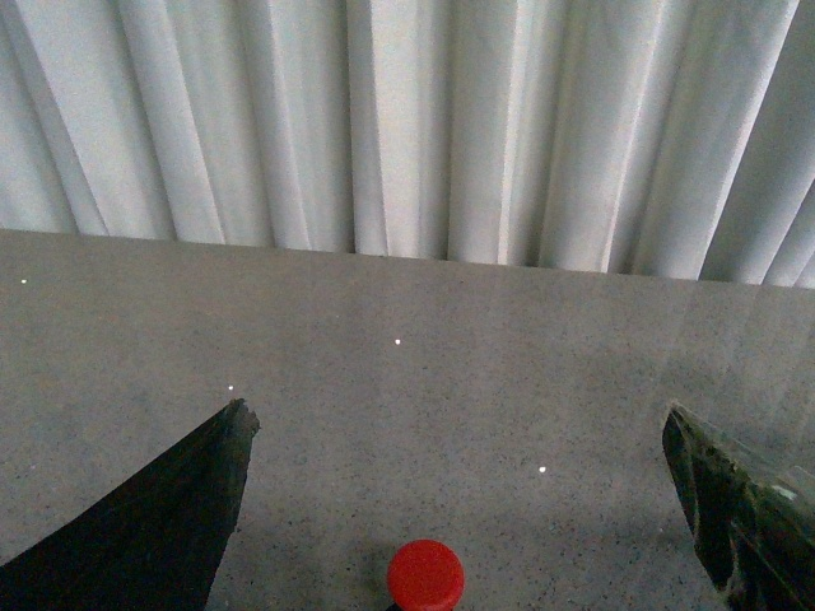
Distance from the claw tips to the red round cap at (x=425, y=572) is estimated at one hundred seventy-nine millimetres.
